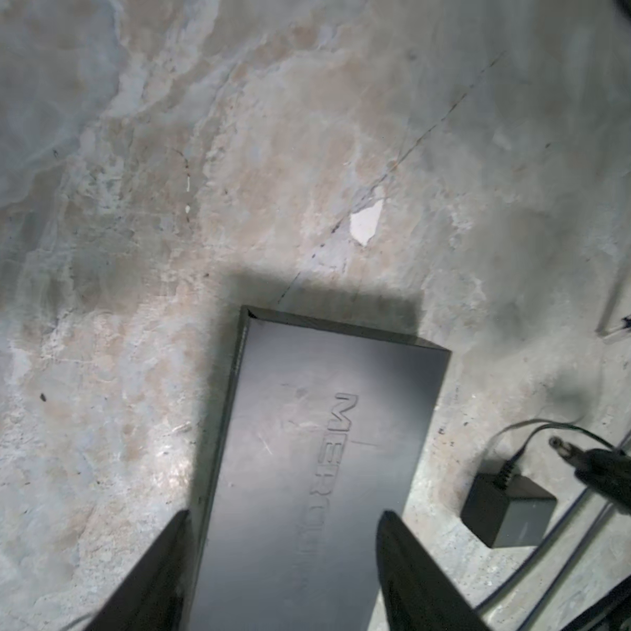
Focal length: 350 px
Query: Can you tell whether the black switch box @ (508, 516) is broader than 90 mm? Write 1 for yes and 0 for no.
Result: 0
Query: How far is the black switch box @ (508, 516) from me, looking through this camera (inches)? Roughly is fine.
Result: 9 in
